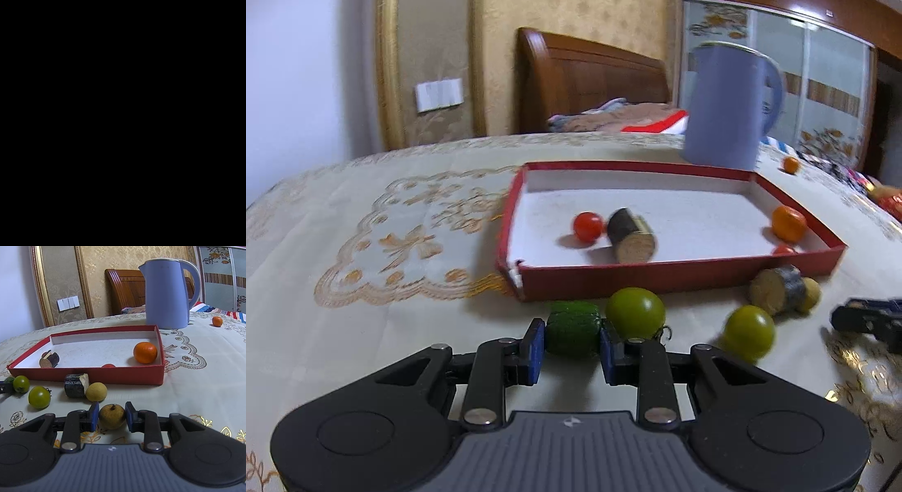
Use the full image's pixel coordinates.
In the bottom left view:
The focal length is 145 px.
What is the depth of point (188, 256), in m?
1.792
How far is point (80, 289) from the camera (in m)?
1.028
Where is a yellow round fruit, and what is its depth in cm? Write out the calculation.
Position in the image: (96, 394)
Edges: (86, 391), (107, 391)
Apparent span = 107 - 86 = 21 px
Real span ≈ 2.9 cm
Distance from the camera = focal length * real span / apparent span = 145 * 2.9 / 21 = 20.0 cm
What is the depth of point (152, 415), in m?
0.090
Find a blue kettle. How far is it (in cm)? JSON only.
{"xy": [167, 292], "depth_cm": 37.3}
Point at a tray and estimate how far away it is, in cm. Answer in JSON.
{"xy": [96, 376], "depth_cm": 21.5}
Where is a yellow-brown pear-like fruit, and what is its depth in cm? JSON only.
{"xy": [112, 416], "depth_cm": 12.4}
